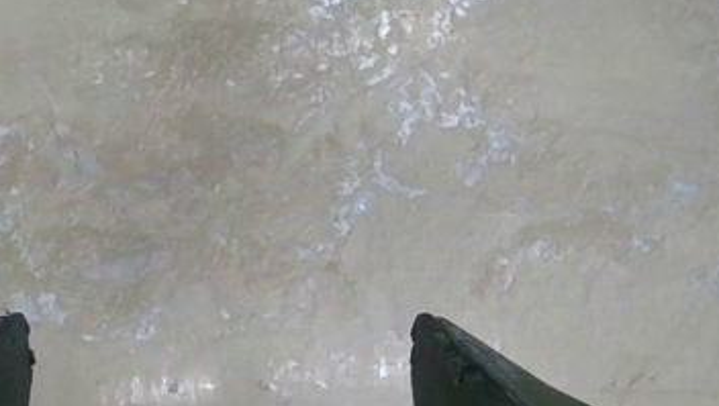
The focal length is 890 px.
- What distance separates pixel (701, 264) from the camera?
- 346mm.
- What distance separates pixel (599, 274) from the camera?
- 340mm.
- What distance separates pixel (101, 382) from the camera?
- 314mm.
